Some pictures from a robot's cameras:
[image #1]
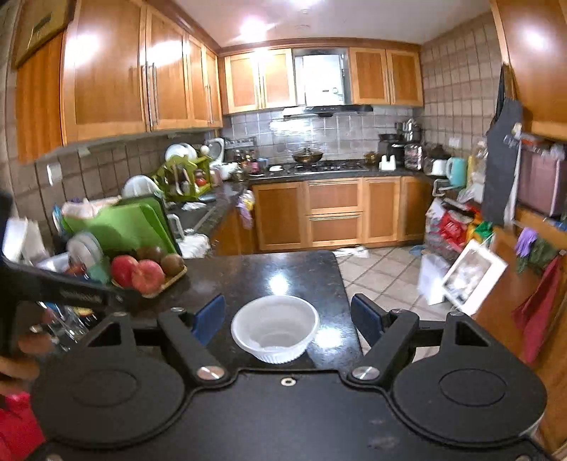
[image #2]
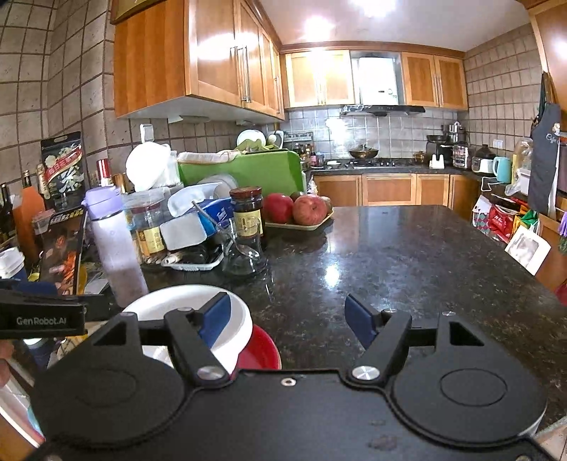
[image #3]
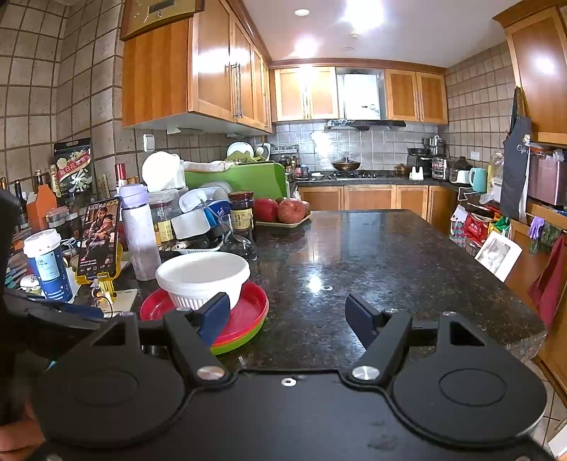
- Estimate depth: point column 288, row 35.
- ~1.80 metres.
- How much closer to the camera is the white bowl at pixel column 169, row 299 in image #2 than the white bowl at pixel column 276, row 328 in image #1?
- 0.16 metres.
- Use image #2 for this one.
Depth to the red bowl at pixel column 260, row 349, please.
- ~0.25 metres.
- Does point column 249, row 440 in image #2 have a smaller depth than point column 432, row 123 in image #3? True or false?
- True.
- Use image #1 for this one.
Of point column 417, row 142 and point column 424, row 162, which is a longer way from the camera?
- Point column 417, row 142.
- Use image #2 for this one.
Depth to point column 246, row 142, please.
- ~1.86 metres.
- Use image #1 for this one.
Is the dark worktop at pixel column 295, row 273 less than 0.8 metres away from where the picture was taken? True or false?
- True.
